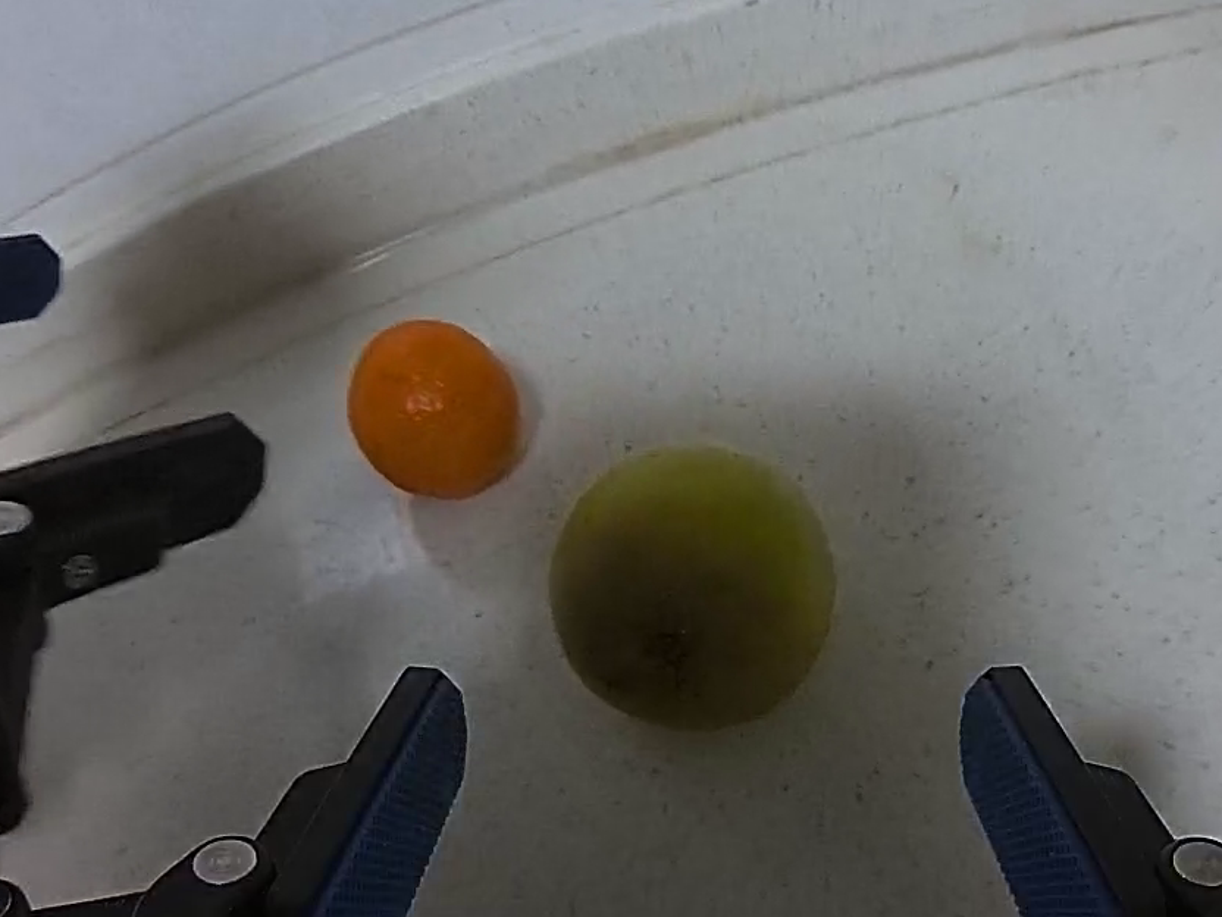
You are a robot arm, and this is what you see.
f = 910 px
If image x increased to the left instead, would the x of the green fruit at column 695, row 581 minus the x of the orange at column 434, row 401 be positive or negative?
negative
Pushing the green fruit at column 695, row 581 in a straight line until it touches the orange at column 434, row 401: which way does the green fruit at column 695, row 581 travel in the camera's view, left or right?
left
